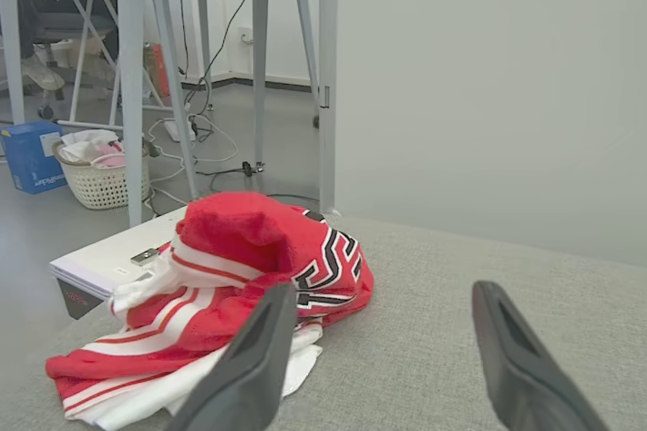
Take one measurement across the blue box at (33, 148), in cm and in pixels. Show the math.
Real size ≈ 21.3 cm
Endpoints: (28, 122), (41, 191)
Size in pixels = √((41 − 28)² + (191 − 122)²) = 70 px
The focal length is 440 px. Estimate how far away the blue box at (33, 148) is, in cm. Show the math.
Depth = focal length × real size / size in pixels = 440 × 21.3 / 70 = 133.9 cm
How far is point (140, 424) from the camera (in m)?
0.252
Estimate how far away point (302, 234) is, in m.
0.268
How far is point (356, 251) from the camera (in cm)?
29.8
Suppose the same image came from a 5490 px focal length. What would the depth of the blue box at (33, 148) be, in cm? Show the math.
Depth = focal length × real size / size in pixels = 5490 × 21.3 / 70 = 1670.5 cm
